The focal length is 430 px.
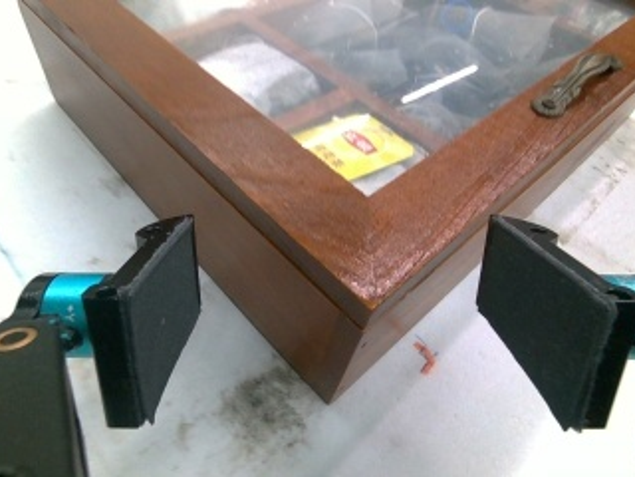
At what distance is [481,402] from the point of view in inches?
5.62

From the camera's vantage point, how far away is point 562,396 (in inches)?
3.09

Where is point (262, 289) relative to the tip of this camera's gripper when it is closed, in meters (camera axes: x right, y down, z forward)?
(-0.021, 0.007, 0.009)

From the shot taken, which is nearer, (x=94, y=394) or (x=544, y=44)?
(x=94, y=394)

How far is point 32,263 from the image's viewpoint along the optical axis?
151 millimetres

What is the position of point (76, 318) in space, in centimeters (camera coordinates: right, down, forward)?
(-4.0, 1.3, 6.9)

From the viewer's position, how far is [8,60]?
0.739ft

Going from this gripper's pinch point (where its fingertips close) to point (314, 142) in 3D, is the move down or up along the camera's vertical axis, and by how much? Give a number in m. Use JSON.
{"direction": "up", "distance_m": 0.037}

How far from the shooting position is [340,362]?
11.0 centimetres

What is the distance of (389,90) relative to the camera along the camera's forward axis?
158 mm

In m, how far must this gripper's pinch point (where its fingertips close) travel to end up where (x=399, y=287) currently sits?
0.02

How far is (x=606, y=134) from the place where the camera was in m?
0.22

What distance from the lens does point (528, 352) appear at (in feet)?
0.29

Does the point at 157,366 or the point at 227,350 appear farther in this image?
the point at 227,350

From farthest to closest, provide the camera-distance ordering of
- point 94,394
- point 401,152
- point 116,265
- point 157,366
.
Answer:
point 116,265 > point 401,152 > point 94,394 > point 157,366

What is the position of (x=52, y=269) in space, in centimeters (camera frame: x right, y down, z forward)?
(-9.5, 1.1, 15.1)

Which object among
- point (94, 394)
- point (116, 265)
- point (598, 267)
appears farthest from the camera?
point (598, 267)

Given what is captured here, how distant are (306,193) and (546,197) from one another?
5.70 inches

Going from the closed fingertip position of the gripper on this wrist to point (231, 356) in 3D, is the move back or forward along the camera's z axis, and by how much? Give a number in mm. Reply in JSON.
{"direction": "forward", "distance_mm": 26}

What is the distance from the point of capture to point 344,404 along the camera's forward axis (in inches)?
5.35

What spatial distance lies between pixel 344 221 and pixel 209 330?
0.07m

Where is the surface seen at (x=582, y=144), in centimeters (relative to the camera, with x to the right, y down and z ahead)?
(10.2, -3.7, 16.9)

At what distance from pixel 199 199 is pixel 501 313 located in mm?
86

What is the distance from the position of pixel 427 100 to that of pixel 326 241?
0.09m

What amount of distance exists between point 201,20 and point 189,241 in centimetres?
11.9

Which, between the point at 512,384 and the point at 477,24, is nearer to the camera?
the point at 512,384

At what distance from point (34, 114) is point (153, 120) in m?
0.12
